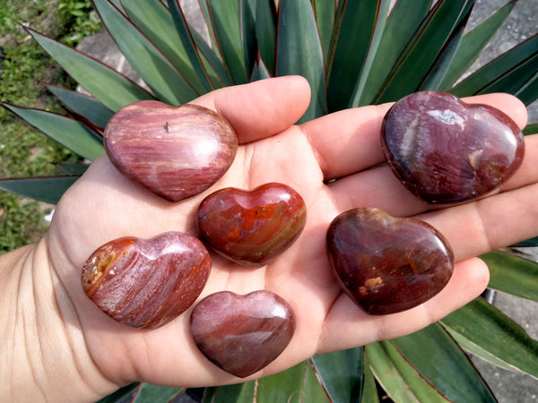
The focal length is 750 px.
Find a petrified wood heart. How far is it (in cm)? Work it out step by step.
Location: (450, 147)
Edges: (382, 134), (520, 159)
Size in the image = sqrt((520 - 382)^2 + (159 - 134)^2) = 140 px
True size: about 5.0 cm
Depth = focal length * true size / size in the image = 750 * 5.0 / 140 = 26.8 cm
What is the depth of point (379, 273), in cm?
26.3
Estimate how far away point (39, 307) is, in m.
0.28
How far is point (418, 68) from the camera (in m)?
0.30
